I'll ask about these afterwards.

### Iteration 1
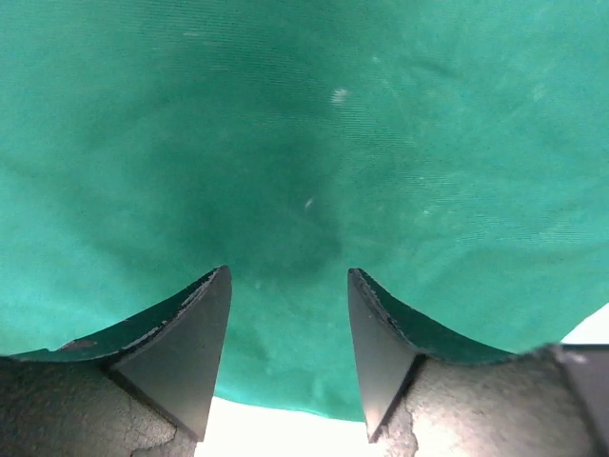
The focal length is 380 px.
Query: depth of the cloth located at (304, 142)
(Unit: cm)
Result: 12.8 cm
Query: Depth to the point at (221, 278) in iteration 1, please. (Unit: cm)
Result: 13.5 cm

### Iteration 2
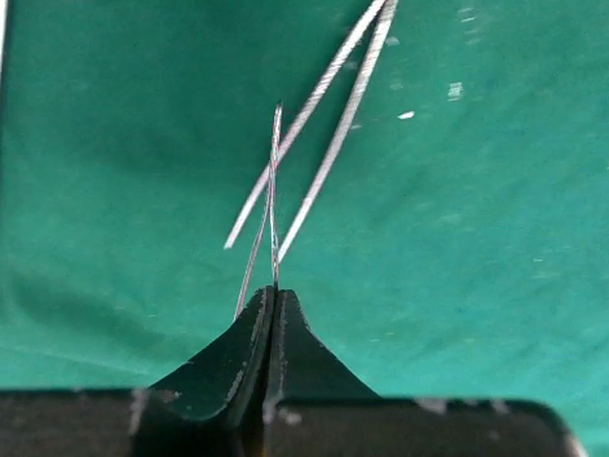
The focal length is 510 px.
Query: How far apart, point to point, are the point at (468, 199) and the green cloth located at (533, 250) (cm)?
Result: 3.9 cm
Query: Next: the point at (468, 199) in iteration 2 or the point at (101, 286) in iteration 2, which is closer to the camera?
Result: The point at (468, 199) in iteration 2
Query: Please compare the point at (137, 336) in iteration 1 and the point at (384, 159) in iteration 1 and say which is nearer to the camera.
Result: The point at (137, 336) in iteration 1

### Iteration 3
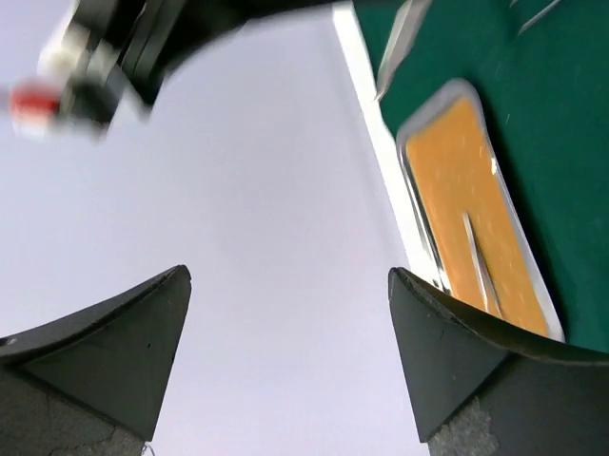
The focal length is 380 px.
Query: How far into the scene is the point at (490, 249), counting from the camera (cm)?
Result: 36.5 cm
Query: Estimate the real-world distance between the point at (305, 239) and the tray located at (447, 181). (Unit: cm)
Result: 26.2 cm
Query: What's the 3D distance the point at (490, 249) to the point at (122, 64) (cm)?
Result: 34.8 cm

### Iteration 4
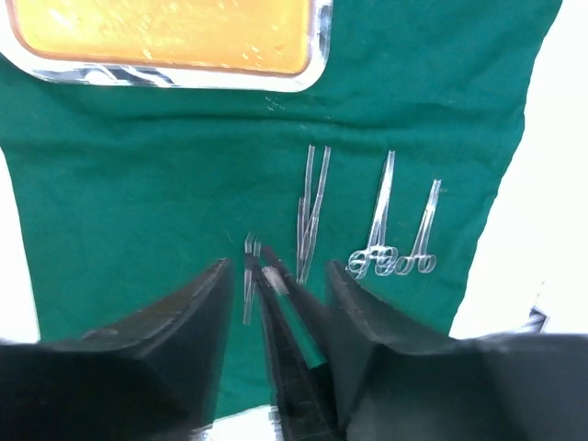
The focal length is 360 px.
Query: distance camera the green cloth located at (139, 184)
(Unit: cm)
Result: 32.0 cm
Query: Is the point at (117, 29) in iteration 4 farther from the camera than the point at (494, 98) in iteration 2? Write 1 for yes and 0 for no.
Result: 1
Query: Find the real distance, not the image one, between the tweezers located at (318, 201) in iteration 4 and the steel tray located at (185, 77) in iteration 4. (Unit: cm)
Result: 19.0 cm
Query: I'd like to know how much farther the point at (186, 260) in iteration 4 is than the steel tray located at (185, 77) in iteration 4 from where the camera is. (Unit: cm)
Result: 7.2 cm
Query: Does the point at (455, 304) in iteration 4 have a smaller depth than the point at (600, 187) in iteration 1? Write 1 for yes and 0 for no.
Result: 0
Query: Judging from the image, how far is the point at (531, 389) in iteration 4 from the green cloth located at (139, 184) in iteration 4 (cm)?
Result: 33.2 cm
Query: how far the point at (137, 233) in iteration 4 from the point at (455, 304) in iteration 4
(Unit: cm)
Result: 51.6 cm
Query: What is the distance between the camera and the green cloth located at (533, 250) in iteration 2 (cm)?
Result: 20.0 cm
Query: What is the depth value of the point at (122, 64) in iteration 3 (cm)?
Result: 13.8 cm
